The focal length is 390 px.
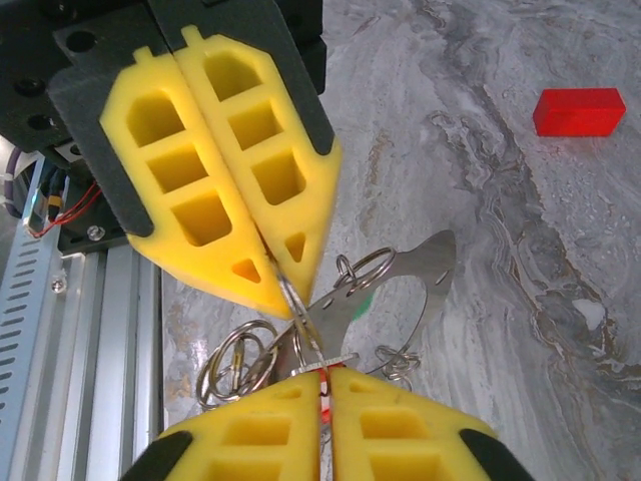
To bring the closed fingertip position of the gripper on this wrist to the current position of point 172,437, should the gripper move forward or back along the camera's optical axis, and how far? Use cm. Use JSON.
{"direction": "back", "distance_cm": 3.0}

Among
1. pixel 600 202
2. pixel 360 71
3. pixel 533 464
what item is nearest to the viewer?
pixel 533 464

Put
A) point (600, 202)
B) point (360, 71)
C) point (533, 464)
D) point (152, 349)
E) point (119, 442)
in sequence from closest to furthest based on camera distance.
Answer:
point (533, 464) < point (119, 442) < point (152, 349) < point (600, 202) < point (360, 71)

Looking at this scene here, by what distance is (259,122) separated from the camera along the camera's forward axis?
0.294 feet

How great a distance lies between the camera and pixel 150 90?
83mm

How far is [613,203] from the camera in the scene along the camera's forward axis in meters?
0.305

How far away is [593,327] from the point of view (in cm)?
25.5

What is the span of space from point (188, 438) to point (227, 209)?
45mm

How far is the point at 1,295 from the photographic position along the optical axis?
1.042 feet

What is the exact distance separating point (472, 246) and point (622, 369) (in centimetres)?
11.9

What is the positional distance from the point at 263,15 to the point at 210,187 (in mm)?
41

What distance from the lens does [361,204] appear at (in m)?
0.330

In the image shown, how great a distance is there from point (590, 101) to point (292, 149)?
1.142ft

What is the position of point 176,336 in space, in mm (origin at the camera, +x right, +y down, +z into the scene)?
(-105, 69, 282)

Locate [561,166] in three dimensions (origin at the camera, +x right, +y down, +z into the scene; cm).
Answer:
(20.4, -6.3, 33.1)

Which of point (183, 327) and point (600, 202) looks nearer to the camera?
point (183, 327)

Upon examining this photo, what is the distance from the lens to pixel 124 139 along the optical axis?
0.266 feet

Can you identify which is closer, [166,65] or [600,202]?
[166,65]

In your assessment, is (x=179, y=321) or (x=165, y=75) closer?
(x=165, y=75)

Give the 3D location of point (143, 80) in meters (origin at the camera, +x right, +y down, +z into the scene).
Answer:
(-0.038, -0.034, 0.083)

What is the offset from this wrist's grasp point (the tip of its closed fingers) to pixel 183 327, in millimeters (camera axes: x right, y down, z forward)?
(-102, 28, 192)

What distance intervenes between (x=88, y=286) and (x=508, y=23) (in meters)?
0.522

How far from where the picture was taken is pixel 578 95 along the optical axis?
33.2cm

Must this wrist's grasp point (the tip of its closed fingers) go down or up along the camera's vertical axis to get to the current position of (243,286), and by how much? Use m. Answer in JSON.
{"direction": "up", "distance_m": 0.025}

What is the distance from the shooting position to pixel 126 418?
10.04 inches

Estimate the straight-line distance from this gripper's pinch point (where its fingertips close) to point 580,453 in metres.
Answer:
0.208

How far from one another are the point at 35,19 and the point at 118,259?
0.898ft
